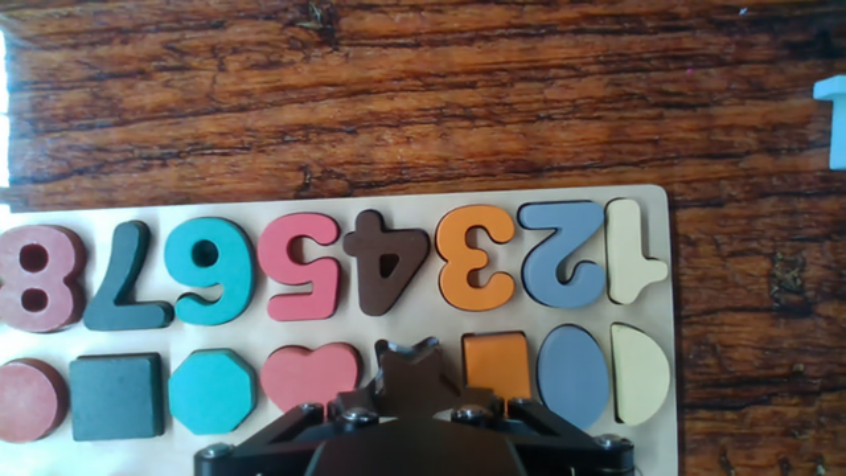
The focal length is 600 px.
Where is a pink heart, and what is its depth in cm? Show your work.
Pixel: (307, 376)
Edges: (260, 380), (358, 373)
Apparent size = sqrt((358 - 260)^2 + (380 - 373)^2) = 98 px
Real size ≈ 4.0 cm
Distance from the camera = focal length * real size / apparent size = 600 * 4.0 / 98 = 24.5 cm
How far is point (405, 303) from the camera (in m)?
0.254
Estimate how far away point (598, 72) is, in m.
0.272
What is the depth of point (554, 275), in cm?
25.2
